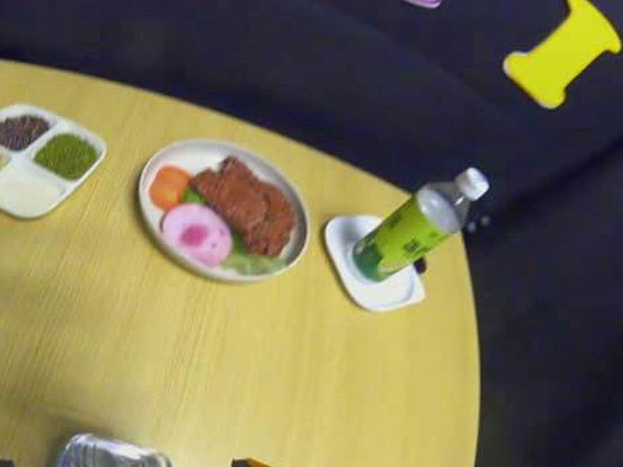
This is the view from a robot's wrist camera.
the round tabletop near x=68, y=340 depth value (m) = 0.313
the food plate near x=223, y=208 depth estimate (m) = 0.446
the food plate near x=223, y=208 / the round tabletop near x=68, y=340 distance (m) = 0.217
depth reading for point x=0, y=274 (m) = 0.317
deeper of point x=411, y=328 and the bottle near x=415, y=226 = point x=411, y=328
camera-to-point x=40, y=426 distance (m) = 0.258
